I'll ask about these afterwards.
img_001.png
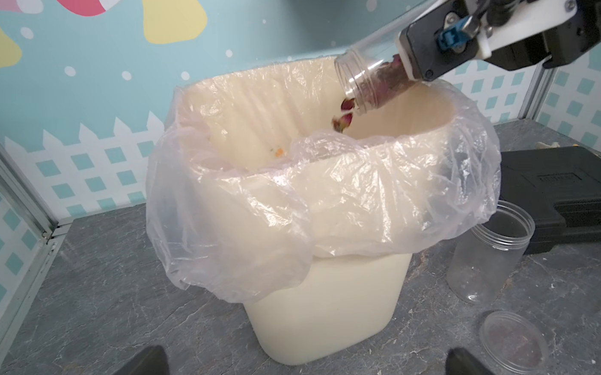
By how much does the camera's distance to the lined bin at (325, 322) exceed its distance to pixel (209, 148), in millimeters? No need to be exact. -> Taking pixel (209, 148) as the reference, the lined bin at (325, 322) is farther away by 75 mm.
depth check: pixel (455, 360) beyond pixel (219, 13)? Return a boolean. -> False
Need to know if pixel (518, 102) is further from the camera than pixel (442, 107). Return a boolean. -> True
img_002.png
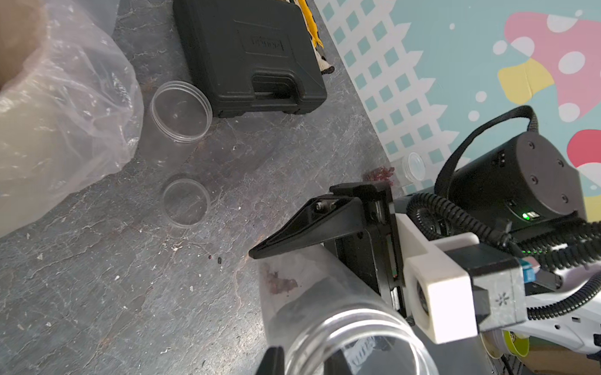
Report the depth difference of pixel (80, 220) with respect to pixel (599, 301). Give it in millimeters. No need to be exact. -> The depth gap between pixel (599, 301) and the farther pixel (80, 220) is 62 mm.
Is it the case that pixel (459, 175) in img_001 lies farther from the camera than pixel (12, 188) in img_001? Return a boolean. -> False
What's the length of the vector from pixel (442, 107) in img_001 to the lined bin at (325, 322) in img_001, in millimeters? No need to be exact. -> The estimated distance from the lined bin at (325, 322) in img_001 to pixel (442, 107) in img_001 is 207 mm.
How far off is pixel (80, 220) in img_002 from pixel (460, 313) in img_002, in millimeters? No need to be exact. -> The estimated distance from pixel (80, 220) in img_002 to pixel (460, 313) in img_002 is 394 mm.
